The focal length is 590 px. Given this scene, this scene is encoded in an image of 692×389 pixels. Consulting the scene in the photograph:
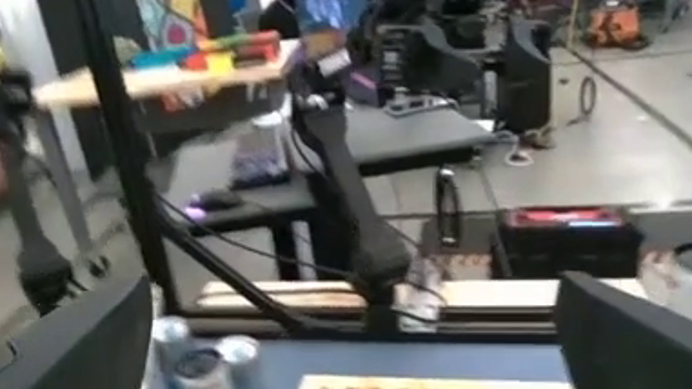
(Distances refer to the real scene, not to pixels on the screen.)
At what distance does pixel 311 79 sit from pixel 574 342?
843 millimetres

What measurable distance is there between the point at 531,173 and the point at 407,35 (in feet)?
10.599

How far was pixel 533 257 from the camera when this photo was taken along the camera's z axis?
2.200 m

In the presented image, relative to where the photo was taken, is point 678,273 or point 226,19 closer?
point 678,273

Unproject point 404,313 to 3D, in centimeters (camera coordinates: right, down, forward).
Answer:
(8.5, 17.6, 87.4)

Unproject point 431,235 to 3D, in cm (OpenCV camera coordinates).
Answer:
(40.1, 19.5, 282.0)

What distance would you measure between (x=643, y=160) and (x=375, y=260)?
3.203 m

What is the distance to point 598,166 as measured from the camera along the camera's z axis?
11.709 ft

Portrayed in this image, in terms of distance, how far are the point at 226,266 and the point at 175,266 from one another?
101 mm

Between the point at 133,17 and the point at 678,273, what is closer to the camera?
the point at 678,273

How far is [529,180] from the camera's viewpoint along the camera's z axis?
3504 mm

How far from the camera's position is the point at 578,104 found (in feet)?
15.021

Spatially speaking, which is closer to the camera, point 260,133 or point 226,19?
point 260,133

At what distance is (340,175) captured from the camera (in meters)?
0.936

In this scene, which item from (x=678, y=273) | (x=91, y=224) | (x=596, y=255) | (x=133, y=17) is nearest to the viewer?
(x=678, y=273)

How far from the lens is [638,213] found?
299.1cm

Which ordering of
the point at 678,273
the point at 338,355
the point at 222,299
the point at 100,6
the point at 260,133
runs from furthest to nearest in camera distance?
the point at 260,133
the point at 222,299
the point at 338,355
the point at 100,6
the point at 678,273

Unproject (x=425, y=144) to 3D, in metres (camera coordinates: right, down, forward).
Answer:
(0.180, -0.114, 1.353)

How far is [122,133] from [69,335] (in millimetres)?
810

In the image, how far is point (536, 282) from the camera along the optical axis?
1.022 m

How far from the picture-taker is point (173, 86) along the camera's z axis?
8.056 feet

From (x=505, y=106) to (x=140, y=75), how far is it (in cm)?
246.6

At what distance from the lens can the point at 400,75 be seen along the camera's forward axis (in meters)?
0.571
